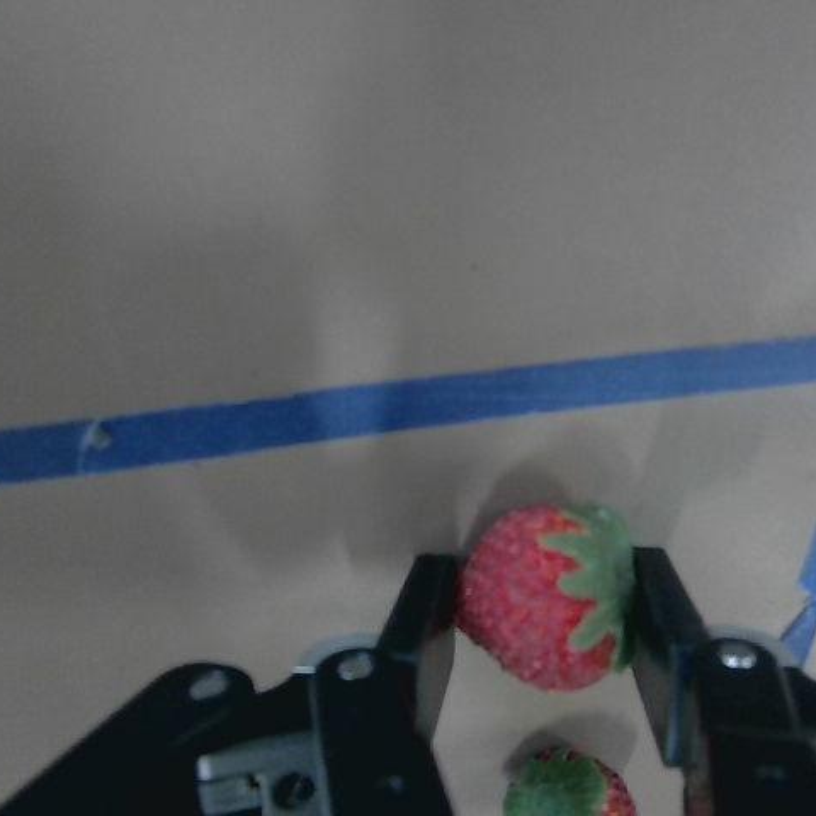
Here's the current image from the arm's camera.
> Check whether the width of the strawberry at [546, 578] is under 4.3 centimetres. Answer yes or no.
Yes
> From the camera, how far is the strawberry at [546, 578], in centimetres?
I'd estimate 13.0 centimetres.
